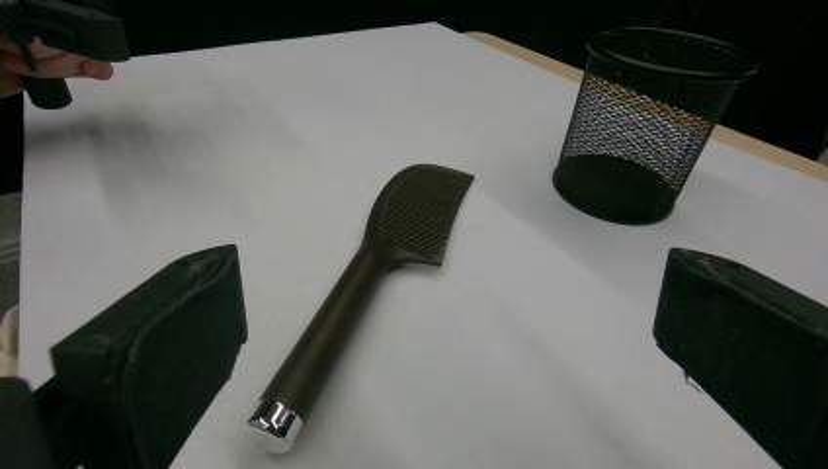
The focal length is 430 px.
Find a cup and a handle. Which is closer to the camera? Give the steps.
Cup: at (662, 73), depth: about 21.8 cm
Handle: at (291, 393), depth: about 15.5 cm
Depths: 15.5 < 21.8
Closer to the camera: handle
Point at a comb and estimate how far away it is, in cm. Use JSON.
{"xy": [418, 202], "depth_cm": 27.5}
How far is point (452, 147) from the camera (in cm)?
34.4
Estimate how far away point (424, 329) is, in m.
0.204
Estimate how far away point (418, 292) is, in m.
0.222
